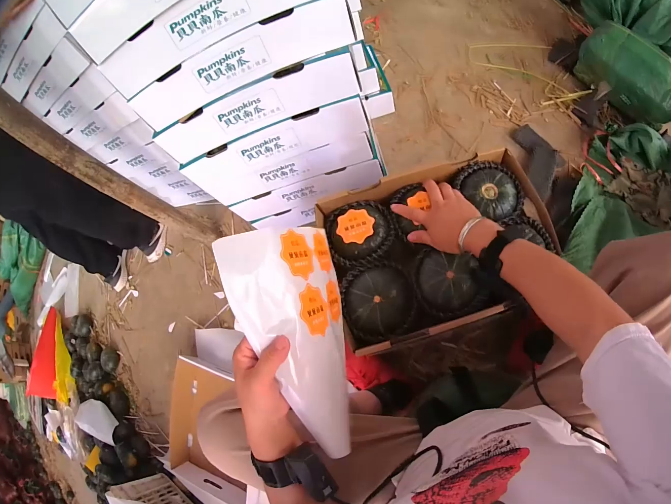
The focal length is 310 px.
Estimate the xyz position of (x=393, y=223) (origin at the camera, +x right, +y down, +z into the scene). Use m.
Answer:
(0.094, -0.047, 0.501)

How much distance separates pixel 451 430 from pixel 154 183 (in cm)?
94.8

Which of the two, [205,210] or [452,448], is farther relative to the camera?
[205,210]

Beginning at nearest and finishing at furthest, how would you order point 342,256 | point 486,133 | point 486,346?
point 342,256
point 486,346
point 486,133

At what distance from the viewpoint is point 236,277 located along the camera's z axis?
11.75 inches

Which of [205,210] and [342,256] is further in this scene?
[205,210]

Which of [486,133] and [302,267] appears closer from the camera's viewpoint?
[302,267]

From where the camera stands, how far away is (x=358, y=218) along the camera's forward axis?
50.3 centimetres

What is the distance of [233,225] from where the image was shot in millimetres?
898

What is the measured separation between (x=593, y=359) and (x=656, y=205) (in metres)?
0.75

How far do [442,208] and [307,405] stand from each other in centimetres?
33.3

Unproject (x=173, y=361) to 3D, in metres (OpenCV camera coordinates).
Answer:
(-0.539, 0.332, 0.859)

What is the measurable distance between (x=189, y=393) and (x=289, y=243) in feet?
2.29

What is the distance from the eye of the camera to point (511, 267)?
1.058 feet

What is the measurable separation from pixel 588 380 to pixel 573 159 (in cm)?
76.5

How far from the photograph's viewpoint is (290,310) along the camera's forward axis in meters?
0.32

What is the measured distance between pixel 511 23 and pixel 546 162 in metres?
0.79

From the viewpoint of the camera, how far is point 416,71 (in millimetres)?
884

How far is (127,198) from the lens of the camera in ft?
1.77

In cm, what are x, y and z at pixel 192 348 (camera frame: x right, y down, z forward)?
(-45.3, 28.2, 85.1)

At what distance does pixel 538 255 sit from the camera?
0.29 m

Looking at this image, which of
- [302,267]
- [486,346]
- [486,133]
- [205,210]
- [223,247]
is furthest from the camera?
[205,210]

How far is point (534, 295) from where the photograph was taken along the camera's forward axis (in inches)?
11.48
